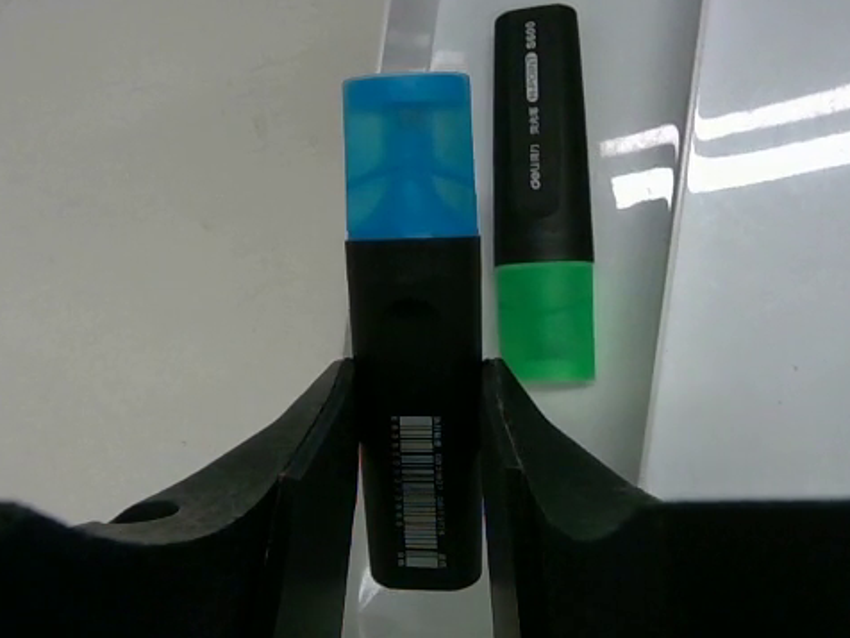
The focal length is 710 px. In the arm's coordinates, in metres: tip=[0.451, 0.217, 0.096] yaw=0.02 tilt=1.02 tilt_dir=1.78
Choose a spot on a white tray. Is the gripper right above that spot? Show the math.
White tray: at (831, 356)
Going straight down, the gripper lands at: (423, 377)
Error right in the picture ≈ 0.091 m
Error up in the picture ≈ 0.003 m
Picture right, in the arm's axes = (cos(yaw), sin(yaw)) = (cos(0.02), sin(0.02)) = (1.000, 0.020)
Picture up, in the arm's axes = (-sin(yaw), cos(yaw)) = (-0.020, 1.000)
Move = error right × picture right + error up × picture up = 0.091 × (1.000, 0.020) + 0.003 × (-0.020, 1.000) = (0.091, 0.005) m
New position = tip + move = (0.451, 0.217) + (0.091, 0.005) = (0.542, 0.222) m
Distance to move = √(0.091² + 0.005²) = 0.091 m
Lined up (within 0.02 m)? 0.091 ≥ 0.02, so no
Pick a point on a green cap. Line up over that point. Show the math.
Green cap: at (545, 299)
Going straight down, the gripper lands at: (423, 377)
Error right in the picture ≈ 0.018 m
Error up in the picture ≈ 0.020 m
Picture right, in the arm's axes = (cos(yaw), sin(yaw)) = (cos(0.02), sin(0.02)) = (1.000, 0.020)
Picture up, in the arm's axes = (-sin(yaw), cos(yaw)) = (-0.020, 1.000)
Move = error right × picture right + error up × picture up = 0.018 × (1.000, 0.020) + 0.020 × (-0.020, 1.000) = (0.018, 0.020) m
New position = tip + move = (0.451, 0.217) + (0.018, 0.020) = (0.469, 0.237) m
Distance to move = √(0.018² + 0.020²) = 0.027 m
Lined up to begin with (within 0.02 m)? 0.027 ≥ 0.02, so no
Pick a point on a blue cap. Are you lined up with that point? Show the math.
Blue cap: at (411, 181)
Going straight down, the gripper lands at: (423, 377)
Error right in the picture ≈ 0.005 m
Error up in the picture ≈ 0.036 m
Picture right, in the arm's axes = (cos(yaw), sin(yaw)) = (cos(0.02), sin(0.02)) = (1.000, 0.020)
Picture up, in the arm's axes = (-sin(yaw), cos(yaw)) = (-0.020, 1.000)
Move = error right × picture right + error up × picture up = 0.005 × (1.000, 0.020) + 0.036 × (-0.020, 1.000) = (0.004, 0.036) m
New position = tip + move = (0.451, 0.217) + (0.004, 0.036) = (0.455, 0.253) m
Distance to move = √(0.004² + 0.036²) = 0.036 m
Lined up (within 0.02 m)? 0.036 ≥ 0.02, so no
